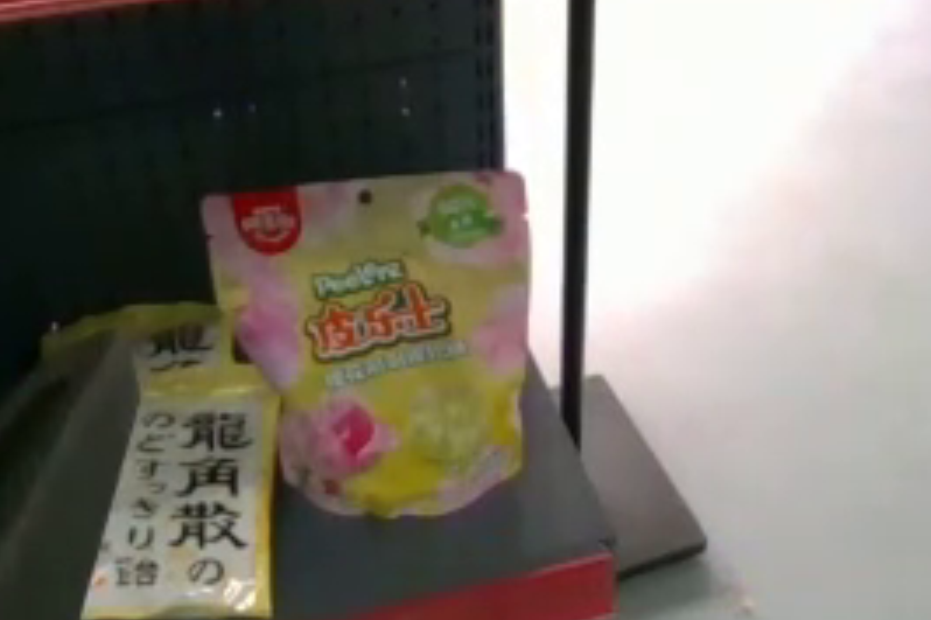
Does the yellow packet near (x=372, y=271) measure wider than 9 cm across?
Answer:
yes
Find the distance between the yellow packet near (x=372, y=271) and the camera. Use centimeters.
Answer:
The depth is 62.1 cm.
